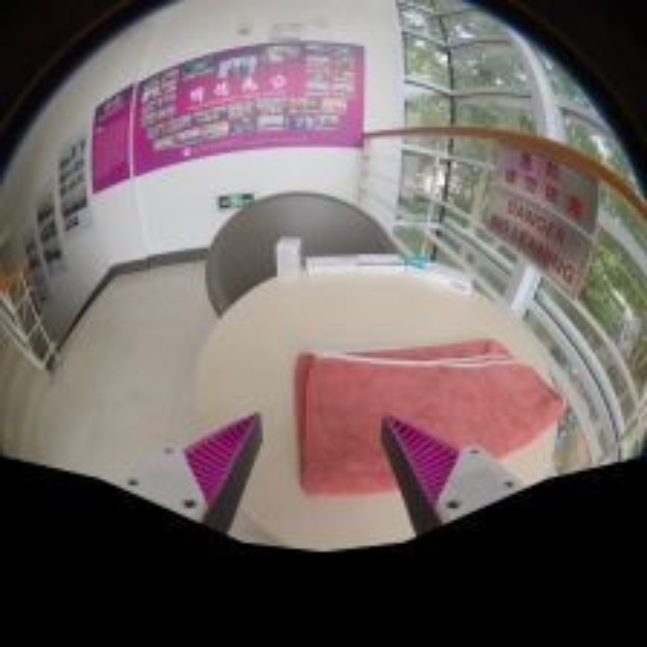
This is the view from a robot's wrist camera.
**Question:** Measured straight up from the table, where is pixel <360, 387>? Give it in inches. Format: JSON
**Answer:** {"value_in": 0.6}

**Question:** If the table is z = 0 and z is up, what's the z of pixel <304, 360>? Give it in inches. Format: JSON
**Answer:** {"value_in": 0.7}

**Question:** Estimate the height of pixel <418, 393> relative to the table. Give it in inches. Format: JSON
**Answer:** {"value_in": 0.7}

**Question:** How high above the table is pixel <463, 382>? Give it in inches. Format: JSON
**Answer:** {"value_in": 0.7}

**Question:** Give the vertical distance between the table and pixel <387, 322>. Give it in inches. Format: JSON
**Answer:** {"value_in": 0.0}

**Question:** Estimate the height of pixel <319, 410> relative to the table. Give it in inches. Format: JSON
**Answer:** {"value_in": 0.6}

